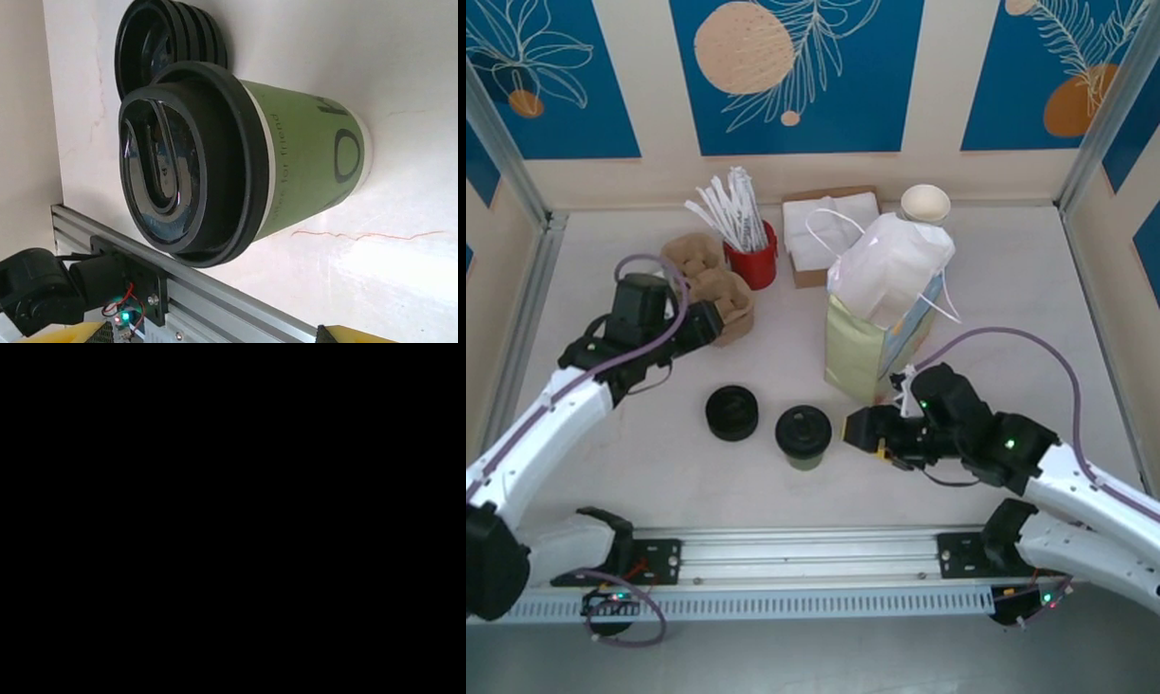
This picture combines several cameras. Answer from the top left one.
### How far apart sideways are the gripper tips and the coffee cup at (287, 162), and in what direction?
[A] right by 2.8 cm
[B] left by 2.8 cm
A

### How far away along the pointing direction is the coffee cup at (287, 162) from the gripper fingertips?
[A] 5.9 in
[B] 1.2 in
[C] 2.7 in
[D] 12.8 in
C

